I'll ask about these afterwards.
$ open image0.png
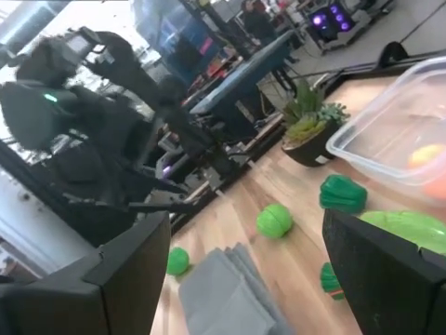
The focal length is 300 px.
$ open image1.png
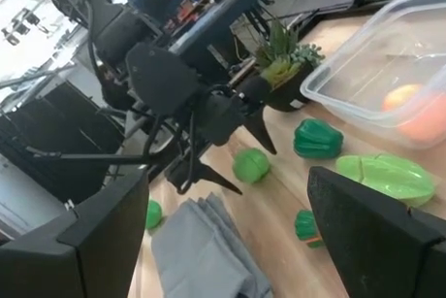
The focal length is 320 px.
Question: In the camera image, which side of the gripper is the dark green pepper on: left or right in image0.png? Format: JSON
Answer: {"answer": "right"}

